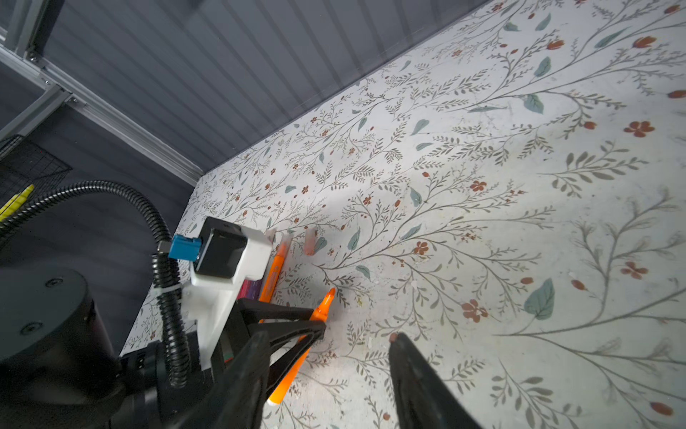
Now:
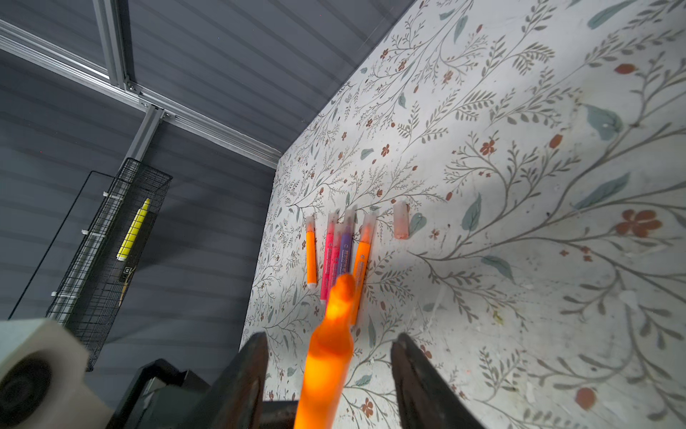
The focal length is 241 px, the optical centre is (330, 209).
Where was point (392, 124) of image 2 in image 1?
[313, 172]
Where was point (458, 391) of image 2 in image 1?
[332, 354]
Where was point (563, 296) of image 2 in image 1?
[390, 286]
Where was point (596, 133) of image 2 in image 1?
[412, 202]
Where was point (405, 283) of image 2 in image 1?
[307, 286]
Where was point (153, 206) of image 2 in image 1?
[36, 194]
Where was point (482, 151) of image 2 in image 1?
[364, 202]
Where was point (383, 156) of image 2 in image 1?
[302, 193]
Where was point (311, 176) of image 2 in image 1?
[236, 199]
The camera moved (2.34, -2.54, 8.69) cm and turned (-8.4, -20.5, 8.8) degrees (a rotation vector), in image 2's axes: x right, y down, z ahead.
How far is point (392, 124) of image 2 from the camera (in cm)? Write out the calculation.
Same point in image 1: (313, 172)
Lens distortion: small
Without the rotation = (313, 172) rotated by (8.4, 20.5, -8.8) degrees = (393, 129)
Parallax in y = 129 − 124 = 5 px, too small to triangulate
Estimated depth ≈ 34.5 cm
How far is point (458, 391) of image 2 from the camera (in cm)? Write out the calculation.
Same point in image 1: (332, 354)
Lens distortion: small, but non-square pixels can throw off triangulation
Estimated depth ≈ 18.1 cm
